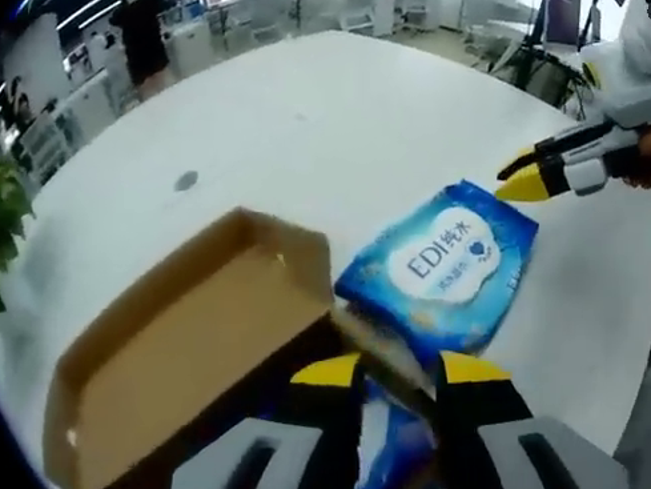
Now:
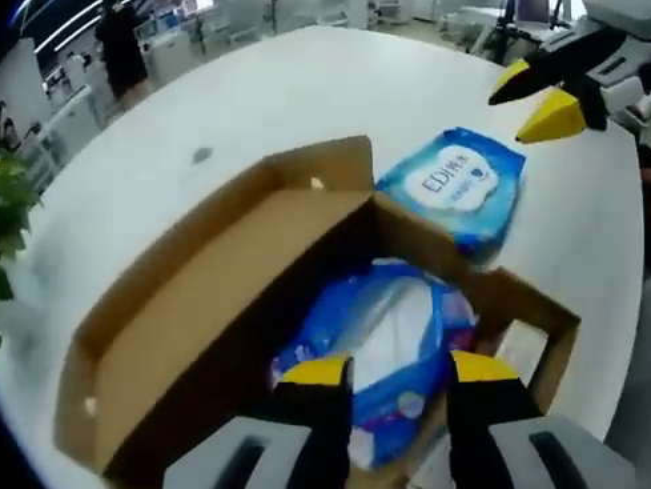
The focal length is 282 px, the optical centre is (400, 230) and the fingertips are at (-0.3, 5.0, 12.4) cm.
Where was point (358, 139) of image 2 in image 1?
[316, 235]
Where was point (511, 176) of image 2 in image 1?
[517, 253]
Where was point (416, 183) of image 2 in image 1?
[400, 263]
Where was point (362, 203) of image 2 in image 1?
[314, 322]
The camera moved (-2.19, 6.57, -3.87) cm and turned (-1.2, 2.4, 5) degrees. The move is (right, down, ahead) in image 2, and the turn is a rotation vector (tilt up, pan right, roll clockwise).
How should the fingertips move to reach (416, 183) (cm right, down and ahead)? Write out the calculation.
In image 1: (400, 263)
Lens distortion: small
Without the rotation = (400, 263) rotated by (1.2, -2.4, -5) degrees = (391, 257)
Parallax in y = 257 - 183 = 74 px
Pixels from centre = 257 - 230 = 27 px
Depth = (focal length * move down - pixels from centre * move ahead) / parallax = (282 * 6.57 - 27 * (-3.87)) / 74 = (1852.74 - (-104.49)) / 74 = 1957.23 / 74 = 26.4 cm
Right of the camera = (x - centre x) * depth / focal length = (416 - 400) * 26.4 / 282 = 1.5 cm
Down from the camera = (y - centre y) * depth / focal length = (183 - 230) * 26.4 / 282 = -4.4 cm
Offset = (right, down, depth) - fingertips = (1.5, -4.4, 26.4) - (-0.3, 5.0, 12.4) = (1.8, -9.4, 14.0) cm
Between the fingers? no
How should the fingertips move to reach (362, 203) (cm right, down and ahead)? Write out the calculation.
In image 1: (314, 322)
Lens distortion: small
Without the rotation = (314, 322) rotated by (1.2, -2.4, -5) degrees = (310, 324)
Parallax in y = 324 - 203 = 121 px
Pixels from centre = 324 - 230 = 94 px
Depth = (focal length * move down - pixels from centre * move ahead) / parallax = (282 * 6.57 - 94 * (-3.87)) / 121 = (1852.74 - (-363.78)) / 121 = 2216.52 / 121 = 18.3 cm
Right of the camera = (x - centre x) * depth / focal length = (362 - 400) * 18.3 / 282 = -2.5 cm
Down from the camera = (y - centre y) * depth / focal length = (203 - 230) * 18.3 / 282 = -1.8 cm
Offset = (right, down, depth) - fingertips = (-2.5, -1.8, 18.3) - (-0.3, 5.0, 12.4) = (-2.2, -6.8, 5.9) cm
Between the fingers? no
